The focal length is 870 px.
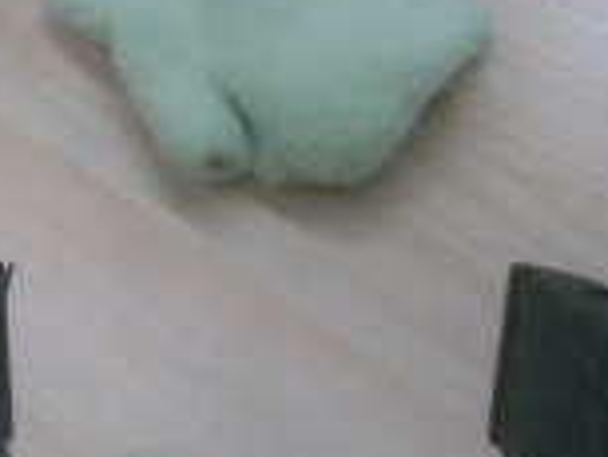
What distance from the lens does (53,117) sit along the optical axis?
0.727 ft

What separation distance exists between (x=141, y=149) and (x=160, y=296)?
0.04 metres

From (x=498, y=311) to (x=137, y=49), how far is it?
0.11 metres

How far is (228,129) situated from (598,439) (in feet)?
0.42

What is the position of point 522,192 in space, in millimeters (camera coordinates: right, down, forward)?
(50, -8, 213)

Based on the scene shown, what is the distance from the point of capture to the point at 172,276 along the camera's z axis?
19.5cm

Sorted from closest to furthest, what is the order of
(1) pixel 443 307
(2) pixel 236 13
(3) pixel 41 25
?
1. (1) pixel 443 307
2. (2) pixel 236 13
3. (3) pixel 41 25

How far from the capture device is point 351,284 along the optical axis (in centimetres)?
19.6

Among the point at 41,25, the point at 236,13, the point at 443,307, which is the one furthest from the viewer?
the point at 41,25

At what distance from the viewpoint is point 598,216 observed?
8.23 inches

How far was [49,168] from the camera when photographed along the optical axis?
212 mm

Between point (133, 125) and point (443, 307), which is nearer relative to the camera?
point (443, 307)

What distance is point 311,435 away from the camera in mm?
175

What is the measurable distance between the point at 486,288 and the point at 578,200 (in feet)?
0.11

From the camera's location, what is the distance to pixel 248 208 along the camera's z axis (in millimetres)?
207

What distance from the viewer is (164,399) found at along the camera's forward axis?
17.8cm

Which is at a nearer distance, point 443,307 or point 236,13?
point 443,307

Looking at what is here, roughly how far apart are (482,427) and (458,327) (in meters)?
0.02

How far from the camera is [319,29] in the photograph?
0.21 meters

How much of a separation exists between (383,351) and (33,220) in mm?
88

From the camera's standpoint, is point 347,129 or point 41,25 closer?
point 347,129

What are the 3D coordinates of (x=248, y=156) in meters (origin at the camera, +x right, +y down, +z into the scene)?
(-0.013, -0.016, 0.201)

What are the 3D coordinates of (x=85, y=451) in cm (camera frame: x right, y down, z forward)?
(-4.5, 4.5, 17.1)
